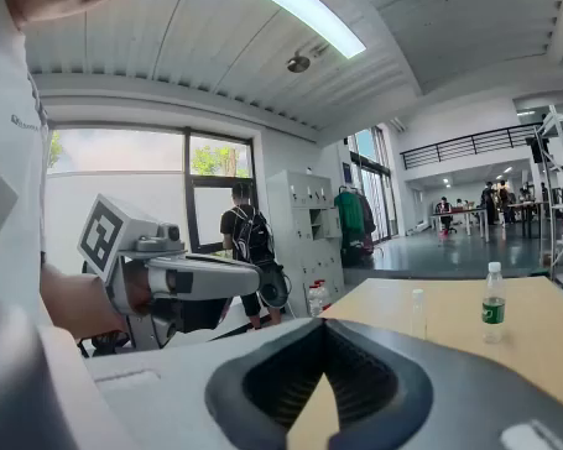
[request] how about the spot at x=394, y=297, is it farther than 1.2 m from the camera
Answer yes or no.
[reply] No.
[request] The spot at x=342, y=309 is less than 0.4 m from camera, true? Answer yes or no.
[reply] No.
[request] Is the spot at x=337, y=218 less than 2 m from the camera? Answer yes or no.
[reply] No.
[request] the camera and the spot at x=154, y=187 less than 1 m apart? Answer yes or no.
[reply] No.
[request] Estimate depth: the spot at x=271, y=137.
[reply] Approximately 2.57 m.
[request] Could you estimate how far the spot at x=322, y=147 is from the camera?
[reply] Approximately 3.09 m.
[request] please estimate depth for the spot at x=313, y=278
[reply] Approximately 2.32 m.
